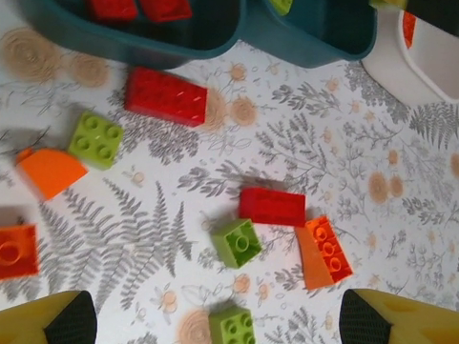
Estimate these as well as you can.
### Would the green square brick at (97, 136) get closer to the centre if the camera's view shifted left?
yes

### If a plan requires the red lego at (159, 94) to be right of the gripper in the camera view, is that requirement met?
no

### During a right-to-left gripper sweep in the camera's view, is the red lego at (159, 94) reached after or before the gripper's present spot?
after

### Which way should the green square brick at (97, 136) be pushed to move it toward the nearest side edge of the photo, right or left?
left

